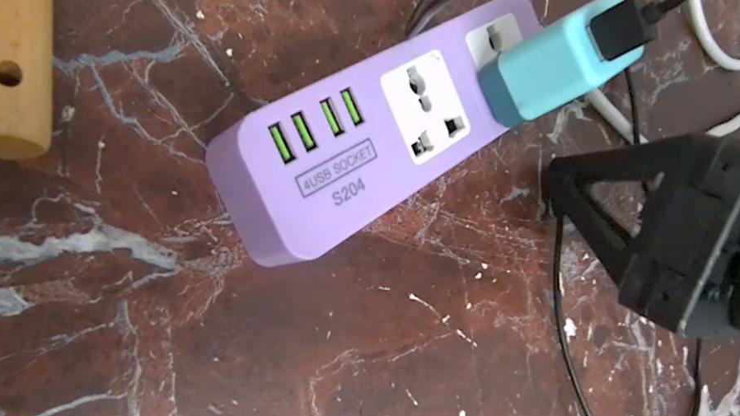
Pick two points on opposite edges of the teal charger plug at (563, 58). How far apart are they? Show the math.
Physical size ~ 2.6 cm
Endpoints: (547, 27), (583, 95)
Apparent size = sqrt((583 - 547)**2 + (95 - 27)**2) = 77 px
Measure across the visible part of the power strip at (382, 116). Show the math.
Physical size ~ 4.8 cm
Endpoints: (357, 63), (418, 189)
Apparent size = sqrt((418 - 357)**2 + (189 - 63)**2) = 140 px
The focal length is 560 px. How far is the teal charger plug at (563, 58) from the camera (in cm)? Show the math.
Depth = focal length * physical size / apparent size = 560 * 2.6 / 77 = 18.9 cm
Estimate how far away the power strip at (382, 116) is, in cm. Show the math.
Depth = focal length * physical size / apparent size = 560 * 4.8 / 140 = 19.2 cm
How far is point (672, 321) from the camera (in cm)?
19.2
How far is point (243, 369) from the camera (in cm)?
19.7
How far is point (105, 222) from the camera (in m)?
0.178
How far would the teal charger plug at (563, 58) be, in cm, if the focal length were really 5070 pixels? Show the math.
Depth = focal length * physical size / apparent size = 5070 * 2.6 / 77 = 171.2 cm
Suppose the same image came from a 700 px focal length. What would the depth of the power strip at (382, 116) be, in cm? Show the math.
Depth = focal length * physical size / apparent size = 700 * 4.8 / 140 = 24.0 cm
